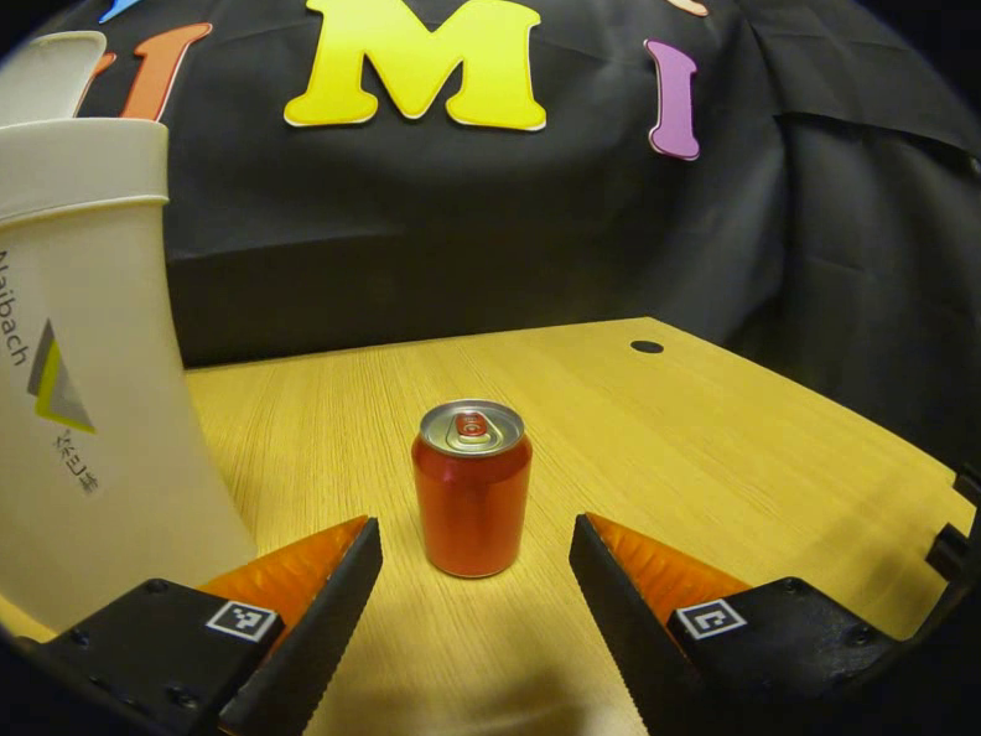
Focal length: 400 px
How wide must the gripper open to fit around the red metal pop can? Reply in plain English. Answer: The real-world width of the red metal pop can is close to 0.05 m.
